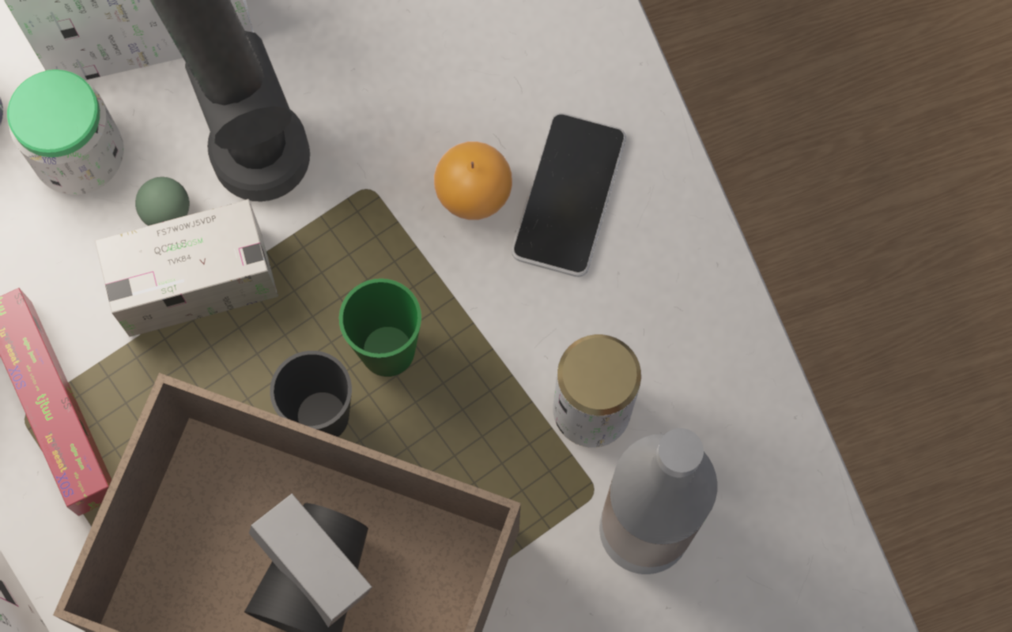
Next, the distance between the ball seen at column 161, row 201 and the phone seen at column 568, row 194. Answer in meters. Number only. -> 0.35
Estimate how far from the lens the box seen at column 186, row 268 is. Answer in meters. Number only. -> 1.42
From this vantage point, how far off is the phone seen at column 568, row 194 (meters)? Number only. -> 1.51
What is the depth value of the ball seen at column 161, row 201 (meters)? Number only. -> 1.46
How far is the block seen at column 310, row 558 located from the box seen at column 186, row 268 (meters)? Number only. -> 0.27
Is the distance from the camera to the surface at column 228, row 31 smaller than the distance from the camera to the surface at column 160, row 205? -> Yes
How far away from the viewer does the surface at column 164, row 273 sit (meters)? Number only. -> 1.42
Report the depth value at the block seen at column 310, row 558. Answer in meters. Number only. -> 1.33
